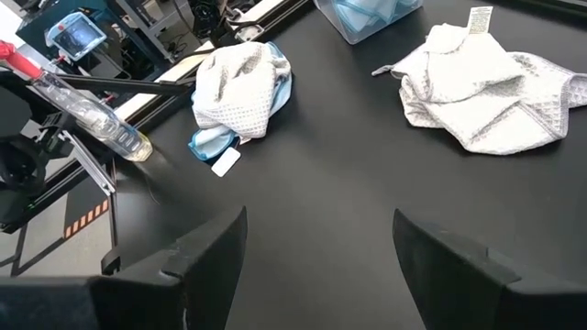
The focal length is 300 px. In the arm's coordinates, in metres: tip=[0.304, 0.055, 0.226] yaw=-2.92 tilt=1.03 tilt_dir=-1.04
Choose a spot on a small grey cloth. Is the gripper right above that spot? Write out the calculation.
Small grey cloth: at (492, 94)
Where the gripper would land: (415, 310)
Gap right in the image ≈ 0.132 m
Gap up in the image ≈ 0.207 m
Image right, in the arm's axes = (cos(yaw), sin(yaw)) = (cos(-2.92), sin(-2.92)) = (-0.976, -0.220)
Image up, in the arm's axes = (-sin(yaw), cos(yaw)) = (0.220, -0.976)
Move = gap right * image right + gap up * image up = 0.132 * (-0.976, -0.220) + 0.207 * (0.220, -0.976) = (-0.083, -0.231) m
Goal = tip + move = (0.304, 0.055) + (-0.083, -0.231) = (0.221, -0.176) m
Distance to move = sqrt((-0.083)^2 + (-0.231)^2) = 0.245 m
Lined up (within 0.02 m)? 0.245 >= 0.02, so no
